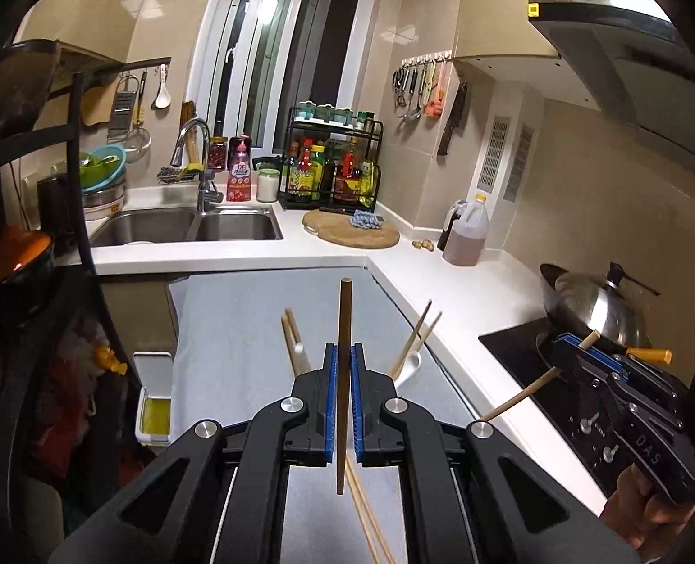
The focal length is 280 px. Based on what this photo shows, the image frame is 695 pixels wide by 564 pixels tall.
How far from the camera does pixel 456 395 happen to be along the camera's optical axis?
18.33 inches

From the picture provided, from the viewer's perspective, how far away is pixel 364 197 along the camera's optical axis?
1.155 m

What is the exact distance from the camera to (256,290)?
64.4 centimetres

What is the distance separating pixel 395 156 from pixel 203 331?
3.078ft

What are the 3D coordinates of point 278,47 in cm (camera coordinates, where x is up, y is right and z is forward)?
(105.1, -30.4, 87.5)

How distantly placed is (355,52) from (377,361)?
1315 millimetres

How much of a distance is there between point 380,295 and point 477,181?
0.605m

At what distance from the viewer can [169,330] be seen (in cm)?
70.3

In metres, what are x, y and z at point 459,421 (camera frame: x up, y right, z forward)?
(-0.246, 0.198, 0.416)

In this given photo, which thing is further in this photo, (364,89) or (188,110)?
(364,89)

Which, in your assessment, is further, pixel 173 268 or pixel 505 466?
pixel 173 268

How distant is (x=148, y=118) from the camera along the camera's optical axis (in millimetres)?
762

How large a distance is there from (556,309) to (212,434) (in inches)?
23.28

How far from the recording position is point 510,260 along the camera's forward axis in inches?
36.93

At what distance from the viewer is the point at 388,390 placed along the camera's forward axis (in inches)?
3.45

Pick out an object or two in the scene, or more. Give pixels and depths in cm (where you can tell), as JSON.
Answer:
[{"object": "white counter", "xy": [435, 282], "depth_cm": 74.8}, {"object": "oil jug", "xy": [466, 234], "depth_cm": 82.8}, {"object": "black shelf rack", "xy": [75, 169]}, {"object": "black stove", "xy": [525, 345], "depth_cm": 54.6}, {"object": "brown chopstick", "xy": [343, 331]}, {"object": "pale chopstick", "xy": [525, 394]}]

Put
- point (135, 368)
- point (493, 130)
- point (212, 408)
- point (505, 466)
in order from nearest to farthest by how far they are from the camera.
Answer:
point (505, 466)
point (212, 408)
point (135, 368)
point (493, 130)

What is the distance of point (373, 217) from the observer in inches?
39.06
